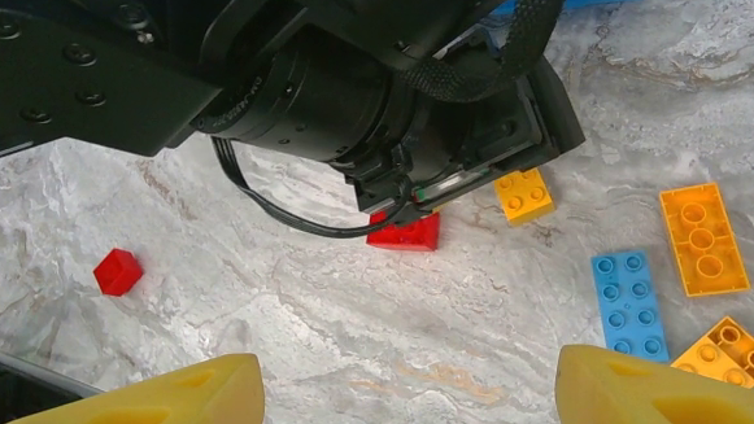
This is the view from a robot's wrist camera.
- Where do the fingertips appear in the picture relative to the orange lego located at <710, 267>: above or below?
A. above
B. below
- B
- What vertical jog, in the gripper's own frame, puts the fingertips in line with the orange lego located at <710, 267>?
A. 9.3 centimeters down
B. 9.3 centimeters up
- A
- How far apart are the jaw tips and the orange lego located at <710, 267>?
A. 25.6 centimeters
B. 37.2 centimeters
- A
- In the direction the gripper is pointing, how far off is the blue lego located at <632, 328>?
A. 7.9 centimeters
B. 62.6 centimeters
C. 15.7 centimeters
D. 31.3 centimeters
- C
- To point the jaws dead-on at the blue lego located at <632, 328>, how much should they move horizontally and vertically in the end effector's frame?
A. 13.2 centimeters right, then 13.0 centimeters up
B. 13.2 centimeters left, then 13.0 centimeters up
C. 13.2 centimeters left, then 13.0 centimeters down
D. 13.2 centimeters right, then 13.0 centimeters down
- D
